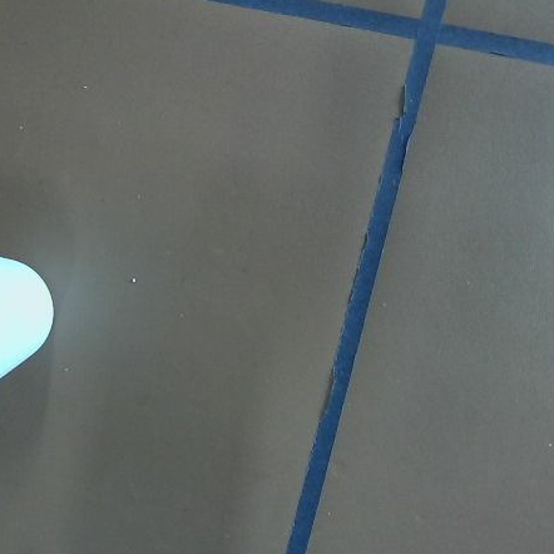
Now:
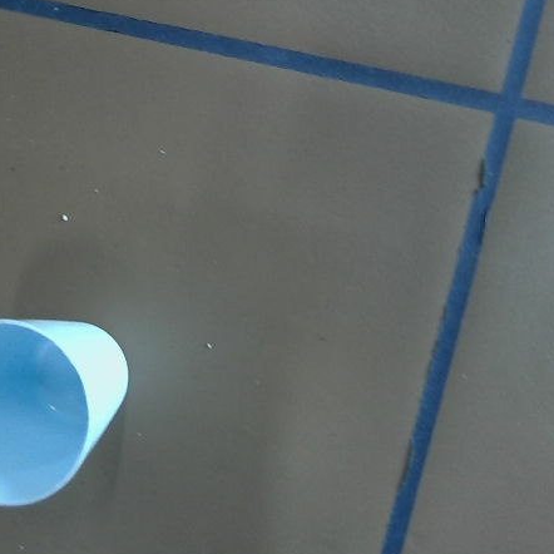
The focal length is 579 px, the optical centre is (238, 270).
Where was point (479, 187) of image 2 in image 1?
[400, 115]
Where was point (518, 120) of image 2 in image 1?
[438, 46]
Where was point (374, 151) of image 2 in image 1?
[294, 80]
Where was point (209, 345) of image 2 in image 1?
[135, 280]
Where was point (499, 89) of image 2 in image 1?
[419, 15]
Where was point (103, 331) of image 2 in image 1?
[30, 268]
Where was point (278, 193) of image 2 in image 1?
[200, 125]
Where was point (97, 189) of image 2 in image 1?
[21, 125]
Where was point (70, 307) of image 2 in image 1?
out of view
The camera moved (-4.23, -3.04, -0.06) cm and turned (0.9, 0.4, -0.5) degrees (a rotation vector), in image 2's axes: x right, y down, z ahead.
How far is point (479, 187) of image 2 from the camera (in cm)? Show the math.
Match in image 1: (400, 115)
Lens distortion: small
With the camera's turn undone = (400, 115) rotated by (-0.9, -0.4, 0.5) degrees = (396, 126)
Shift in x = 396 − 479 = -83 px
Pixels from centre = 396 − 238 = 158 px
Depth = (focal length × move right − pixels from centre × move ahead) ÷ shift = (579 × (-4.23) − 158 × (-0.06)) ÷ (-83) = (-2449.17 − (-9.48)) ÷ (-83) = -2439.69 ÷ (-83) = 29.4 cm
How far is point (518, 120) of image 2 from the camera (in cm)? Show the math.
Match in image 1: (438, 46)
Lens distortion: small
With the camera's turn undone = (438, 46) rotated by (-0.9, -0.4, 0.5) degrees = (434, 59)
Shift in x = 434 − 518 = -84 px
Pixels from centre = 434 − 238 = 196 px
Depth = (focal length × move right − pixels from centre × move ahead) ÷ shift = (579 × (-4.23) − 196 × (-0.06)) ÷ (-84) = (-2449.17 − (-11.76)) ÷ (-84) = -2437.41 ÷ (-84) = 29.0 cm
